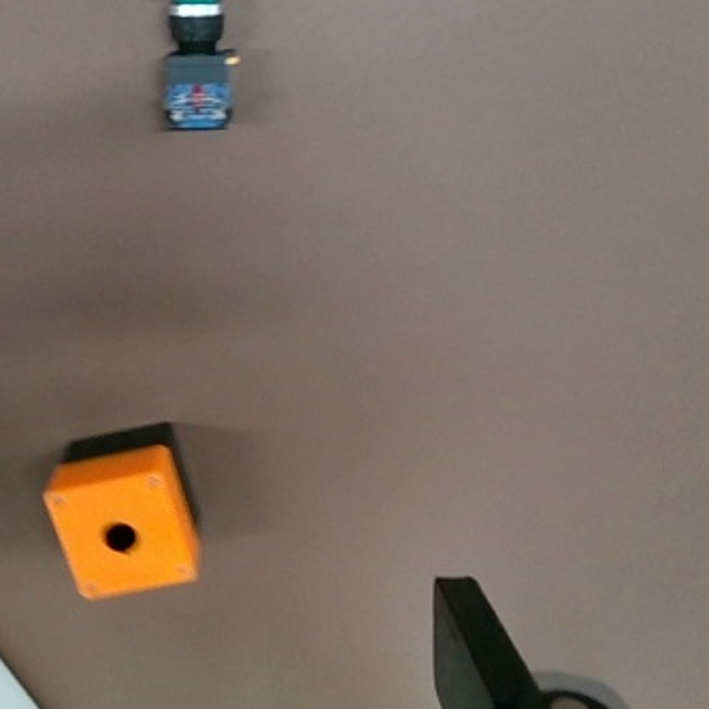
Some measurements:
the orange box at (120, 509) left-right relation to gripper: Left.
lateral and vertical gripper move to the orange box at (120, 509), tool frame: 6.0 centimeters to the left, then 10.7 centimeters down.
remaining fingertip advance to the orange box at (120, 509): 31.4 centimeters.
